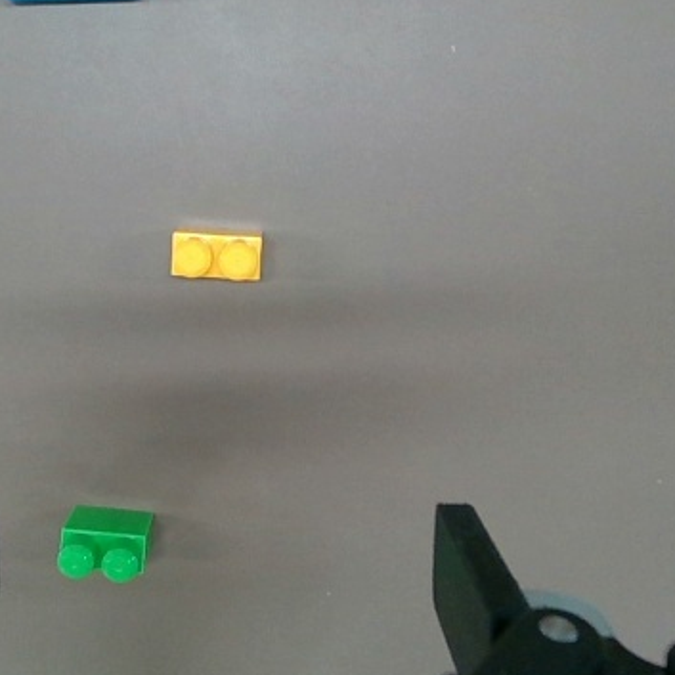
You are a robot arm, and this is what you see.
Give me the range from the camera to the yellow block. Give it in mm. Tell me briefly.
Its depth is about 522 millimeters.
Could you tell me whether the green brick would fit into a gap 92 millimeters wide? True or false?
True
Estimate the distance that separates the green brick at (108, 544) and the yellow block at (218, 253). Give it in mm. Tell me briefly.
They're about 234 millimeters apart.
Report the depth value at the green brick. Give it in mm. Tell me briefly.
Roughly 548 millimeters.
